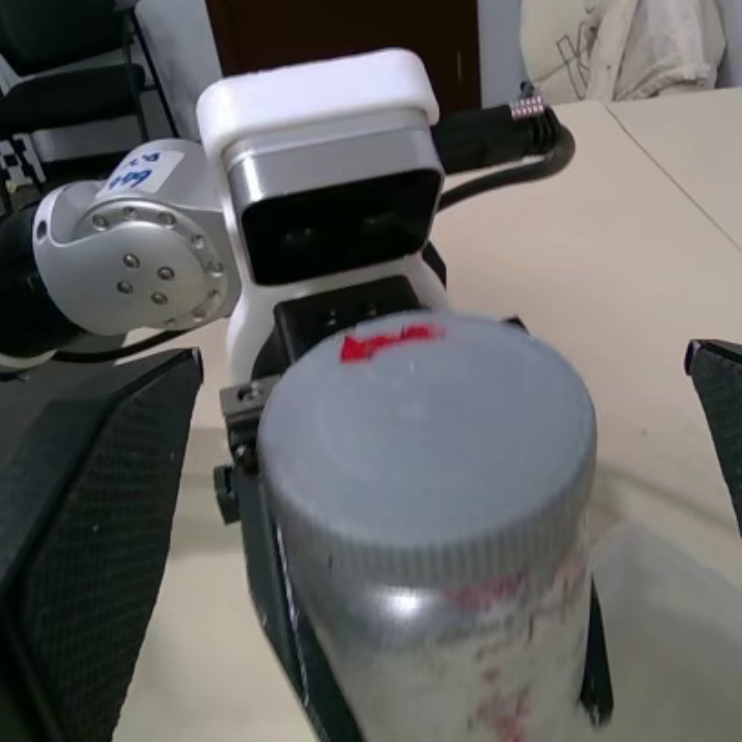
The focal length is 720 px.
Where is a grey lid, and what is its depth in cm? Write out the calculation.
Location: (429, 441)
Opposite edges: (260, 449), (594, 449)
Size in pixels = 594 - 260 = 334 px
Physical size ≈ 4.2 cm
Distance = focal length * physical size / size in pixels = 720 * 4.2 / 334 = 9.1 cm
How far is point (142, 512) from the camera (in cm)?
7.9
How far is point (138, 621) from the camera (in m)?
0.077
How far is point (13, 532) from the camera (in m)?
0.059
